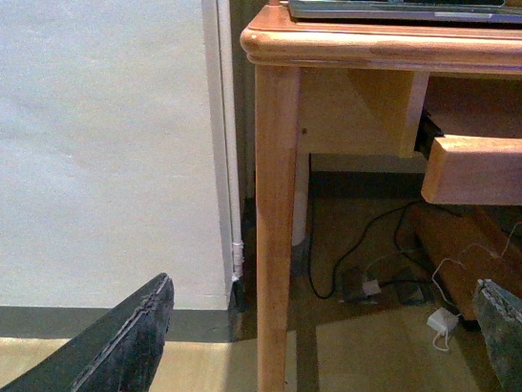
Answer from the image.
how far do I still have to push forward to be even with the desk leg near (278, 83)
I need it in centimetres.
25.7
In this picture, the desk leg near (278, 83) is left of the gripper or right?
left
